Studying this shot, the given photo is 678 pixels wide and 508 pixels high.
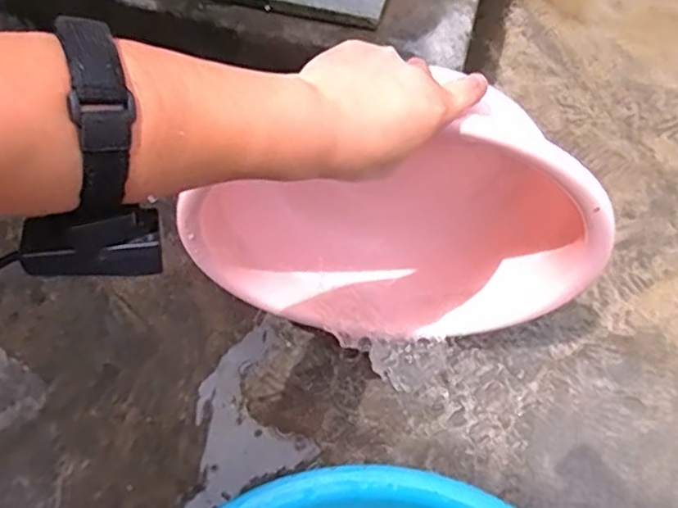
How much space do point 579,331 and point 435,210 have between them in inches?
10.02

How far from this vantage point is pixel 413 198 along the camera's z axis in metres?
0.71

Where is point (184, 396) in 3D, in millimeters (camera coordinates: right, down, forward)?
(-177, 164, 750)

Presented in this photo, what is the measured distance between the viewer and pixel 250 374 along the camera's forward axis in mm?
764

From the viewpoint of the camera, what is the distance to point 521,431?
0.73m

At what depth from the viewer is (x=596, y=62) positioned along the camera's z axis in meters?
1.04

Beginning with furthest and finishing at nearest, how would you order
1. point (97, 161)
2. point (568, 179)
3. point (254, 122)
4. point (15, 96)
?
1. point (568, 179)
2. point (254, 122)
3. point (97, 161)
4. point (15, 96)

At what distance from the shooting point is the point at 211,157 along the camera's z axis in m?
0.32

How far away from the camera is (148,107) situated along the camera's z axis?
29.5 centimetres

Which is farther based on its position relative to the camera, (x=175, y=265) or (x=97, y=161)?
(x=175, y=265)

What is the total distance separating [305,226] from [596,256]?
0.31m

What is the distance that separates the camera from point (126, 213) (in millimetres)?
331

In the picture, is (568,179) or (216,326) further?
(216,326)

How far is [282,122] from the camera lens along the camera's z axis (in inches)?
12.95

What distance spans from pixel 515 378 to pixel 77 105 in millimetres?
621

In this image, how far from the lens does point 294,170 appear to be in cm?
35.2

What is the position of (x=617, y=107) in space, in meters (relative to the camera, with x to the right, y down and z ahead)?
(0.422, -0.221, 0.992)

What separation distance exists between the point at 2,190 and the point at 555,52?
3.181 feet

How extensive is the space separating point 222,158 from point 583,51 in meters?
0.91

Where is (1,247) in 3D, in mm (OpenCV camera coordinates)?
(-435, -9, 844)

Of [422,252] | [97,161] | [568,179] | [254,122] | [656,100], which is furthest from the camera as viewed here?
[656,100]

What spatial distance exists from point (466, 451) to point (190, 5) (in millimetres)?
617
